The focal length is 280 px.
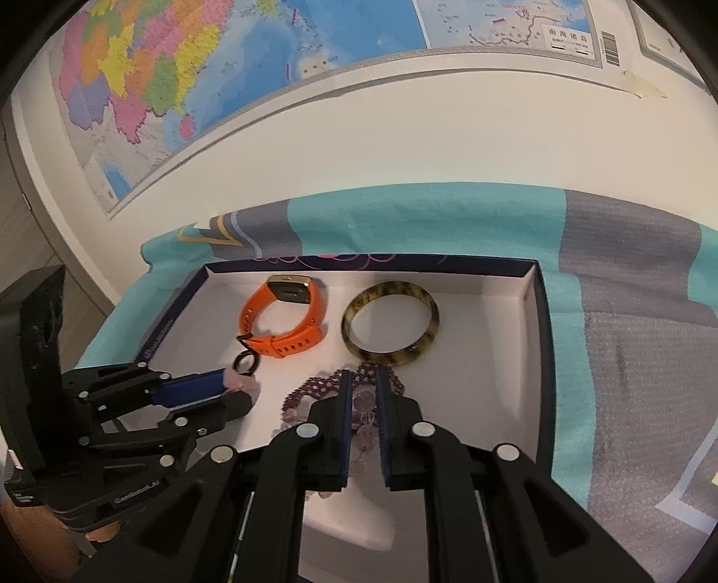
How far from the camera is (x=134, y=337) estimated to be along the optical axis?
270 mm

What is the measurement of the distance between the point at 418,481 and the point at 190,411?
12.6cm

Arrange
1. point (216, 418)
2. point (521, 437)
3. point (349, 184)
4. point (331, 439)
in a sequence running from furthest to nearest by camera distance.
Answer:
point (349, 184), point (216, 418), point (521, 437), point (331, 439)

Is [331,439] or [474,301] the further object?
[474,301]

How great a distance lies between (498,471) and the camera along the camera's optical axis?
0.179ft

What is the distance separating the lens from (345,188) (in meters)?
0.238

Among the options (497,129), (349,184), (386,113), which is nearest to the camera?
(497,129)

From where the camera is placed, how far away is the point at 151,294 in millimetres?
339

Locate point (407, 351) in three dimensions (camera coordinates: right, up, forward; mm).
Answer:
(25, -22, 146)

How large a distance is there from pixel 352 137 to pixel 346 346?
17.0 centimetres

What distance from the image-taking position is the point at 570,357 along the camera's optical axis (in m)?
0.119

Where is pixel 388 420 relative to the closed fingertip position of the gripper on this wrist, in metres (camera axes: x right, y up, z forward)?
(0.008, 0.002, -0.049)

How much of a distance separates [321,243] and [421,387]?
7.17 inches

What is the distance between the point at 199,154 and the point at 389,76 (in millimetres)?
240

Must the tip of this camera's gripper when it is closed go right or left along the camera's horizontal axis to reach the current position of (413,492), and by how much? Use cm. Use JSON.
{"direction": "right", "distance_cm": 2.3}

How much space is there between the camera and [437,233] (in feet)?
0.705

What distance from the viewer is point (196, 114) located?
0.680ft

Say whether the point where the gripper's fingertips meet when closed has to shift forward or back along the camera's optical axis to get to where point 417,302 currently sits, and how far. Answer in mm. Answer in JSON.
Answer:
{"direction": "forward", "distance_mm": 47}

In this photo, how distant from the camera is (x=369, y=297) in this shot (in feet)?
0.613

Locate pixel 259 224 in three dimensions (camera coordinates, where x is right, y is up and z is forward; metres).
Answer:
(-0.113, 0.095, 0.280)

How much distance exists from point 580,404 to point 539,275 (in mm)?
74

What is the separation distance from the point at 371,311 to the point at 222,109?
256 mm

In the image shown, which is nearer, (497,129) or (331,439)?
(331,439)

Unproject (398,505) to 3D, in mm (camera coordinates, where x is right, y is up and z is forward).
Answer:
(17, -89, 102)

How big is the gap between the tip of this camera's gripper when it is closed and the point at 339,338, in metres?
0.051

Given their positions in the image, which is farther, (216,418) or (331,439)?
(216,418)

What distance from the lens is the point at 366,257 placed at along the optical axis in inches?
7.08
